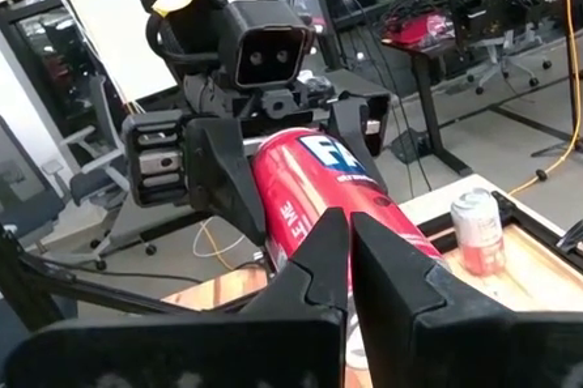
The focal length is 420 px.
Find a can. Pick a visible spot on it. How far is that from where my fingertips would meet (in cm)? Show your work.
Where the fingertips would meet: at (358, 224), depth ≈ 10.9 cm
Can: at (475, 213), depth ≈ 60.1 cm
Forward = object depth − fingertip depth = 60.1 − 10.9 = 49.2 cm
Right of the fingertips ≈ 21.4 cm
Down from the fingertips ≈ 6.9 cm
Distance = √(forward² + right² + down²) = √(49.2² + 21.4² + 6.9²) = 54.1 cm
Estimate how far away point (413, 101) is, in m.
3.58
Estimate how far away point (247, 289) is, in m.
0.77
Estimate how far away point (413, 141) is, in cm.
290.3
